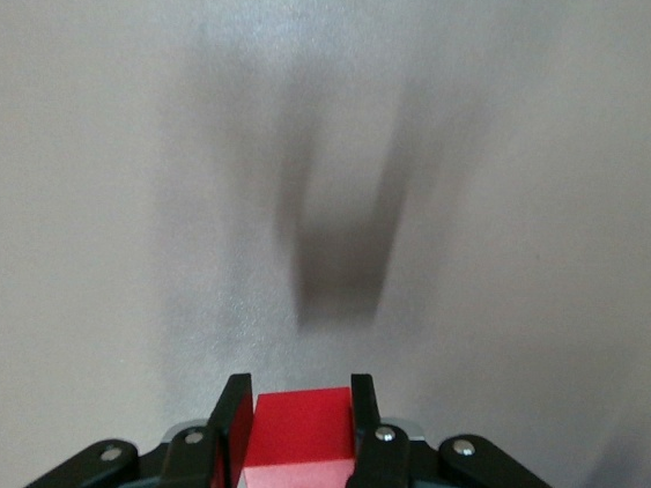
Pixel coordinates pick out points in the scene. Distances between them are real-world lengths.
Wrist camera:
What's the spatial distance between the spot at (342,128) and the spot at (597,194)? Answer: 11.8 centimetres or so.
Judging from the image, how far is the spot at (54,216) from the spot at (340,362)? Answer: Just about 14.7 centimetres.
From the camera, how far is the spot at (142,171)? Answer: Somewhere near 18.8 centimetres.
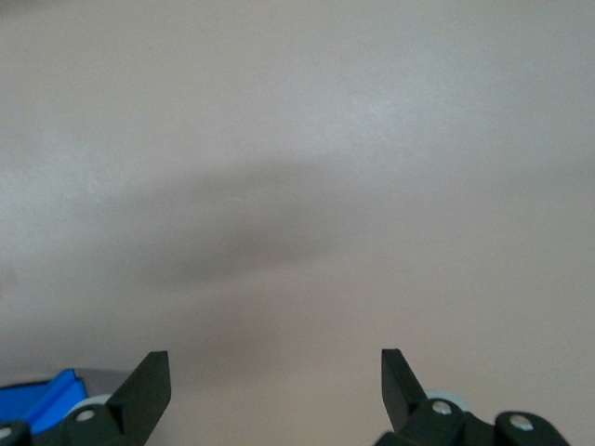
What's the spatial distance between the spot at (169,342) and the spot at (444,426)? Answer: 53.0 centimetres or so.
Judging from the image, how far is the spot at (374,199) from the spot at (83,404)? Answer: Just about 43.5 centimetres.
From the camera, how far is the spot at (83,404)? Answer: Somewhere near 11.1 centimetres.
